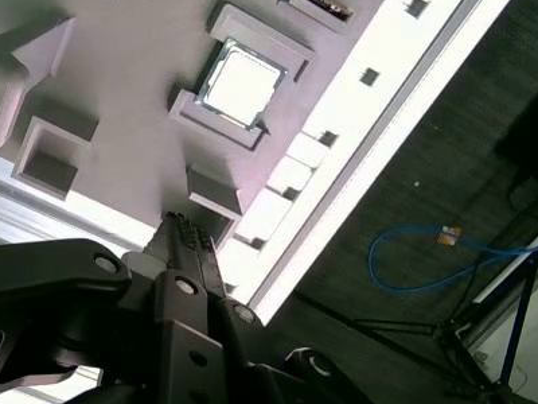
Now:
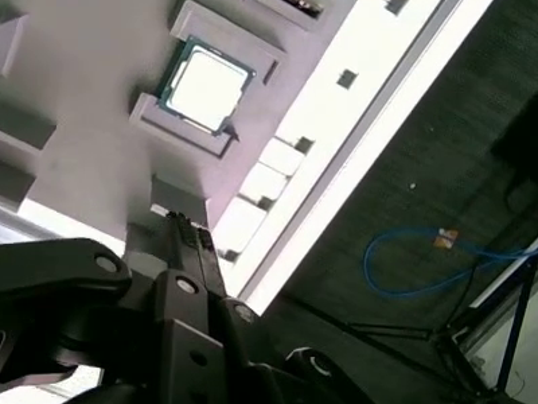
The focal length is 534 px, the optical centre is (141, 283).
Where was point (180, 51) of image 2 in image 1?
[218, 52]
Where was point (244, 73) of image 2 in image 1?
[276, 71]
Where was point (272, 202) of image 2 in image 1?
[297, 193]
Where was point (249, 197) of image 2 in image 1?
[276, 188]
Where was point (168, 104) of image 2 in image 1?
[206, 100]
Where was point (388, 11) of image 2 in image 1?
[408, 14]
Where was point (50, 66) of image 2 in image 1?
[95, 65]
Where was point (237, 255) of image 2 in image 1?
[263, 243]
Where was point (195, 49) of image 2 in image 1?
[232, 49]
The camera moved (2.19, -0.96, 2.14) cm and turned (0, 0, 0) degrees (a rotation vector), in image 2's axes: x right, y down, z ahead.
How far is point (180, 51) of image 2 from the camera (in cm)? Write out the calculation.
Match in image 1: (218, 52)
Lens distortion: small
With the camera's turn undone = (218, 52) rotated by (0, 0, 0) degrees = (218, 52)
Shift in x = 218 - 180 = 38 px
Pixels from centre = 218 - 141 = 77 px
Depth = (focal length * move right - pixels from centre * move ahead) / shift = (534 * 2.19 - 77 * 2.14) / 38 = (1169.46 - 164.78) / 38 = 1004.68 / 38 = 26.4 cm
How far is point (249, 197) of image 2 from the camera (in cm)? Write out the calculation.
Match in image 1: (276, 188)
Lens distortion: small
With the camera's turn undone = (276, 188) rotated by (0, 0, 0) degrees = (276, 188)
Shift in x = 276 - 249 = 27 px
Pixels from centre = 276 - 141 = 135 px
Depth = (focal length * move right - pixels from centre * move ahead) / shift = (534 * 2.19 - 135 * 2.14) / 27 = (1169.46 - 288.9) / 27 = 880.56 / 27 = 32.6 cm
